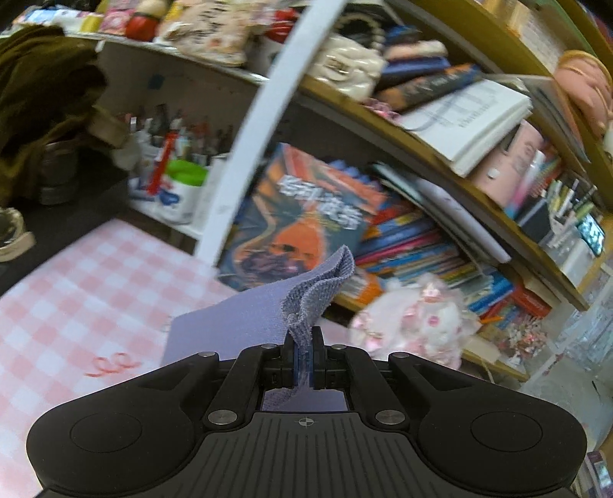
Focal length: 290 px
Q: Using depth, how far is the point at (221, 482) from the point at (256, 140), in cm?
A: Just about 39.1 cm.
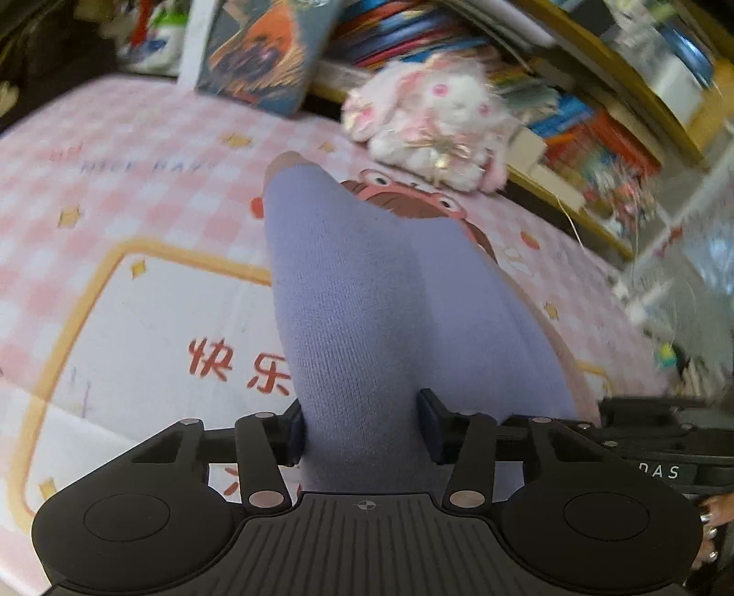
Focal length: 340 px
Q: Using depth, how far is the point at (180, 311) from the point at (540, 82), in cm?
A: Just about 61.0 cm.
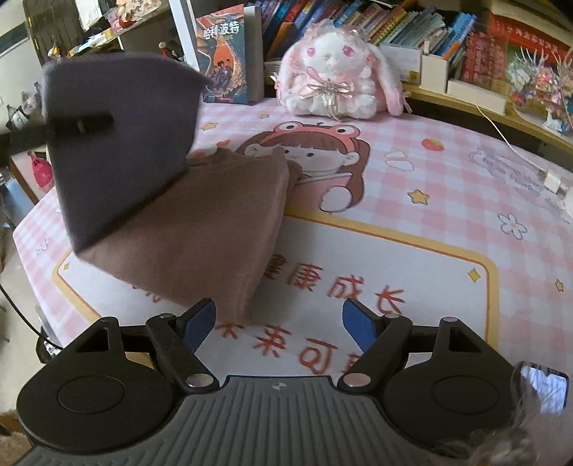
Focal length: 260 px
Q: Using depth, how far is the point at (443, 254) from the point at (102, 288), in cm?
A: Just about 35.3 cm.
